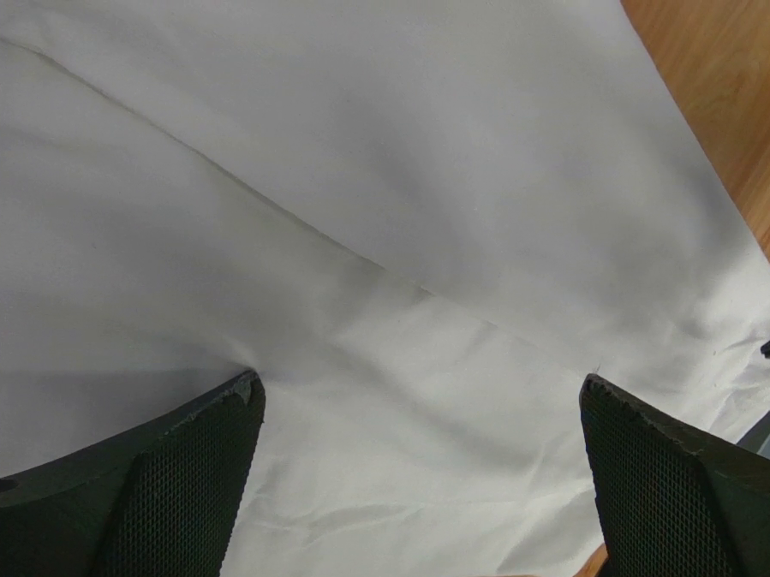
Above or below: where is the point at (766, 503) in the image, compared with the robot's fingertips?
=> below
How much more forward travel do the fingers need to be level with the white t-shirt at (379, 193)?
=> 1.5 inches
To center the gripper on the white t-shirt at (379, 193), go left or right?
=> left
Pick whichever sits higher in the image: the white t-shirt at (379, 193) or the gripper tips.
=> the white t-shirt at (379, 193)
